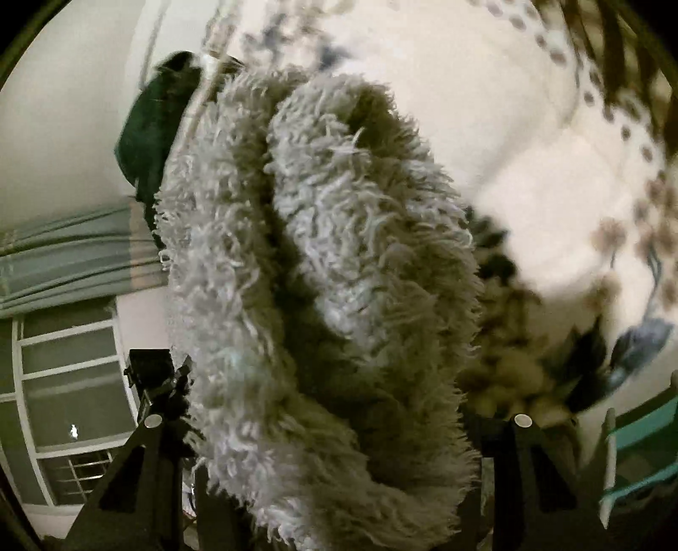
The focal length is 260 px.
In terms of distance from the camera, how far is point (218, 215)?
5.3cm

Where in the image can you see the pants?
(322, 296)

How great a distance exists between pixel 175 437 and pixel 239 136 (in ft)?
0.304

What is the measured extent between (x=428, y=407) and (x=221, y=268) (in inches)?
2.42

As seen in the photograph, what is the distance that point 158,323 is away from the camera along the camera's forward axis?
1.410 m

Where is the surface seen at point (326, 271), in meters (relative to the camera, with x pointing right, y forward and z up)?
(-0.002, 0.053, 0.003)

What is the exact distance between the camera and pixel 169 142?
0.827 metres

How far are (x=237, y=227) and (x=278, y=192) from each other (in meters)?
0.012

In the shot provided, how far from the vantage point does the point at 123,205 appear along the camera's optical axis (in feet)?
4.562

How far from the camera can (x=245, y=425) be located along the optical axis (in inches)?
1.79

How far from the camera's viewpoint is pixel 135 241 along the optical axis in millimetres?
1467

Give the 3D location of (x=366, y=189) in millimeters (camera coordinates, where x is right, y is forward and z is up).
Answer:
(6, 52, 21)

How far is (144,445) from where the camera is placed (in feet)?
0.166

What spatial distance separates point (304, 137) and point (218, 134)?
2.4 cm

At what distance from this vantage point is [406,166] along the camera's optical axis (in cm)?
6.3
